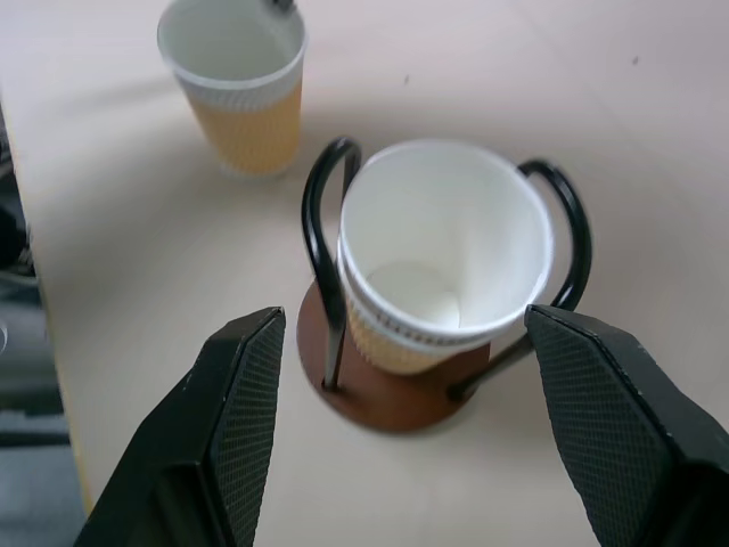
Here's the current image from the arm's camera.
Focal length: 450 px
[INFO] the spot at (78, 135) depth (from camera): 29 cm
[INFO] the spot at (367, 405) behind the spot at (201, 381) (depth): 16 cm
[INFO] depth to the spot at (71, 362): 24 cm
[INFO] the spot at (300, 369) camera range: 24 cm
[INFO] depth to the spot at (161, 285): 26 cm
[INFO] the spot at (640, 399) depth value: 7 cm
